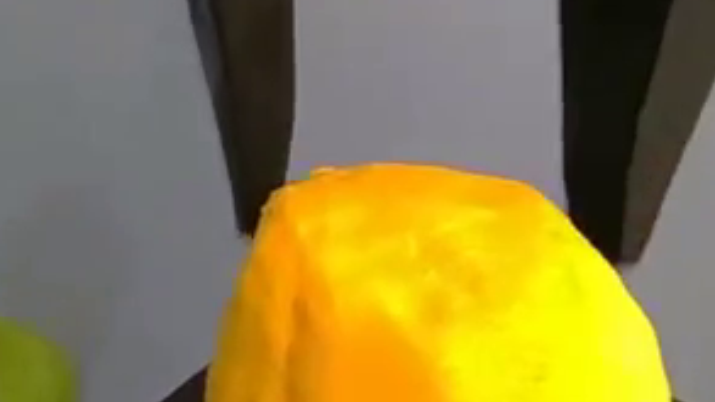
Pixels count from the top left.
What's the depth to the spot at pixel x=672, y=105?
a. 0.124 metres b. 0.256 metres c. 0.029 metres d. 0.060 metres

a

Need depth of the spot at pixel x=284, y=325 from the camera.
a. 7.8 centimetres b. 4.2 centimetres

a

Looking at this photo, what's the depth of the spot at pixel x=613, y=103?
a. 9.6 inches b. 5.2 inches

b

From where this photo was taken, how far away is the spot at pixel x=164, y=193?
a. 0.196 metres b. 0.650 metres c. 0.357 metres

c

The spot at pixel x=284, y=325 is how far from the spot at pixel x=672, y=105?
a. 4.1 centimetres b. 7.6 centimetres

b

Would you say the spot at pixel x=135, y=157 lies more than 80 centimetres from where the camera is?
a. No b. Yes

a

